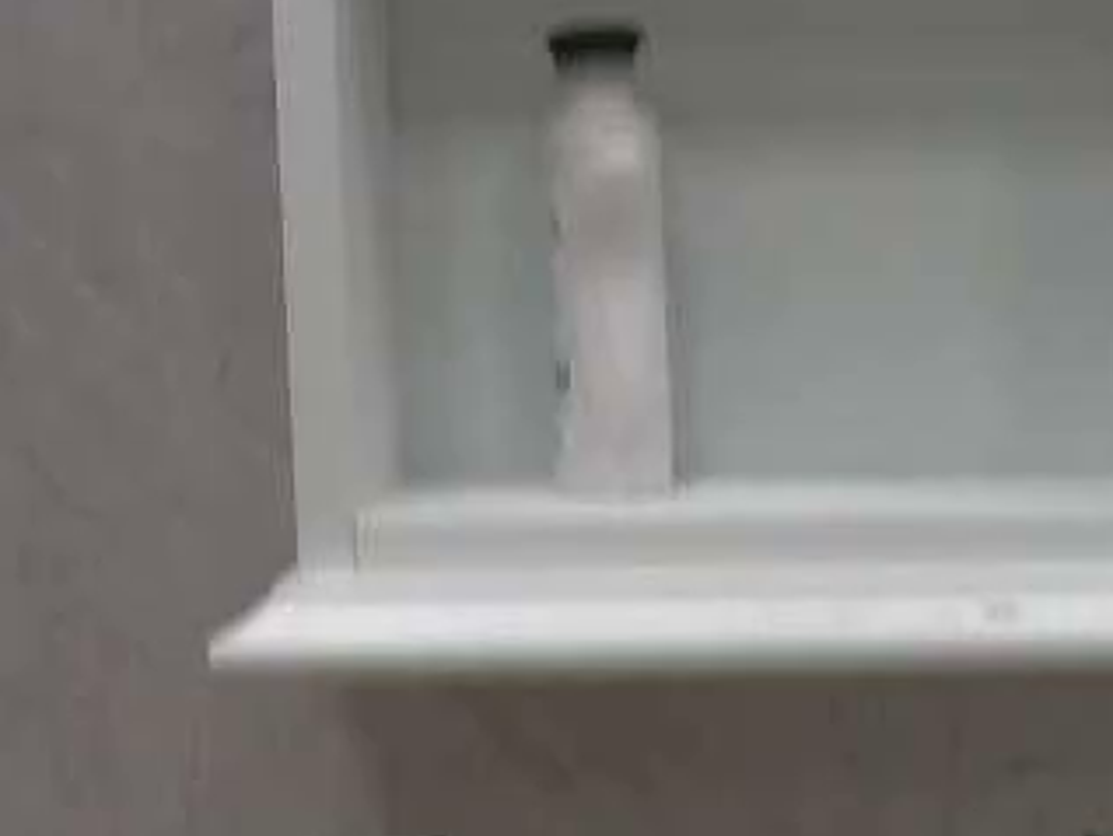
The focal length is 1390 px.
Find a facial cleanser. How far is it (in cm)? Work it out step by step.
Location: (610, 267)
Edges: (554, 259), (666, 257)
Size in the image = sqrt((666 - 554)^2 + (259 - 257)^2) = 112 px
Actual size: about 3.6 cm
Distance from the camera = focal length * actual size / size in the image = 1390 * 3.6 / 112 = 44.7 cm
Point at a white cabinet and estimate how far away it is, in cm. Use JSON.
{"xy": [761, 620], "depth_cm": 39.3}
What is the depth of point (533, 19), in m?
0.48
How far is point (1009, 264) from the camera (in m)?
0.51
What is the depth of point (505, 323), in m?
0.50
